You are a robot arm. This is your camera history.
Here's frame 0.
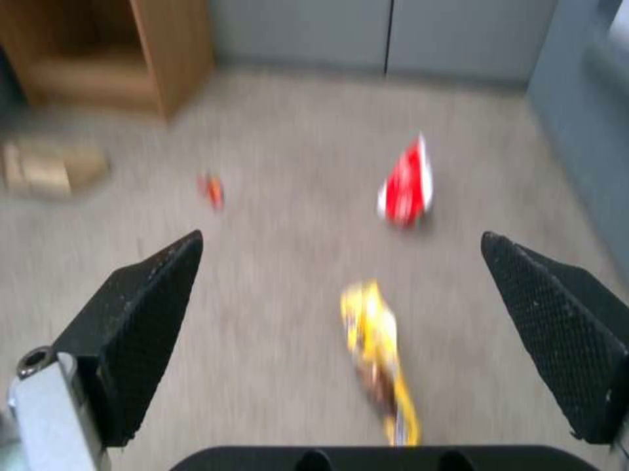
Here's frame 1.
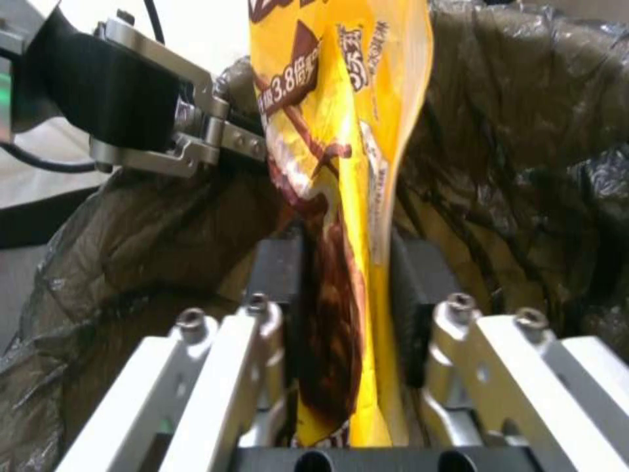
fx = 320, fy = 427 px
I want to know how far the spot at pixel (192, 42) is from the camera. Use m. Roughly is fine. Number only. 0.57
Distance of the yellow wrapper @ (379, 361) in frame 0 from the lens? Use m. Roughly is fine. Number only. 0.40
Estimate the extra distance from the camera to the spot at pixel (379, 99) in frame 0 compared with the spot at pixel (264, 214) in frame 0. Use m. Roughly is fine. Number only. 0.28
